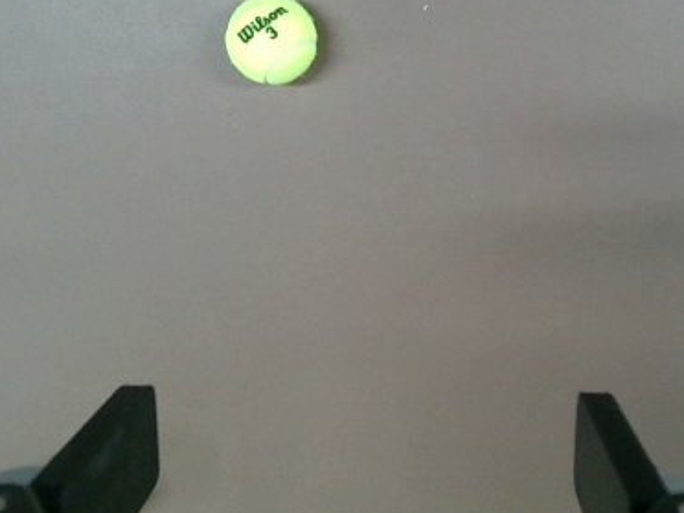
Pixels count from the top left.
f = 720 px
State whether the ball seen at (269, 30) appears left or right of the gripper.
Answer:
Looks like left.
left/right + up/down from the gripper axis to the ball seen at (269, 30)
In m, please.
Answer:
It's 0.094 meters left and 0.126 meters up.
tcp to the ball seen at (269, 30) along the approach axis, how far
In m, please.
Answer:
Roughly 0.365 meters ahead of the tips.
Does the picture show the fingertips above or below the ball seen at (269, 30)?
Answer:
The fingertips appear below the ball seen at (269, 30) in the picture.
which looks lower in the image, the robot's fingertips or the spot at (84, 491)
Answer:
The spot at (84, 491) is lower in the image.
